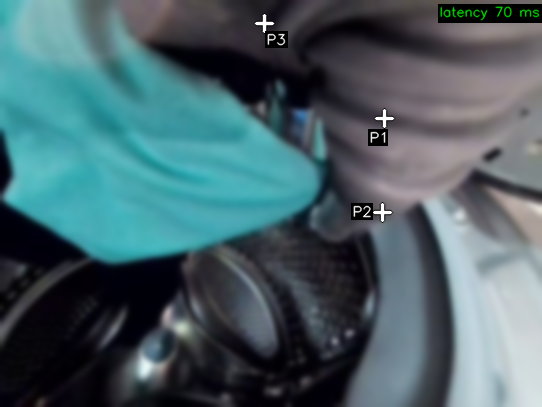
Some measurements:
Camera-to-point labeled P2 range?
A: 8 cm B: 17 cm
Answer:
A
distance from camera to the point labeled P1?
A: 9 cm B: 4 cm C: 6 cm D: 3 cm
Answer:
C
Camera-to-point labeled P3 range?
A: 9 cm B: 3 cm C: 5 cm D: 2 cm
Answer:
C
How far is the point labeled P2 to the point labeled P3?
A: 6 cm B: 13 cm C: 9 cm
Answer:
A
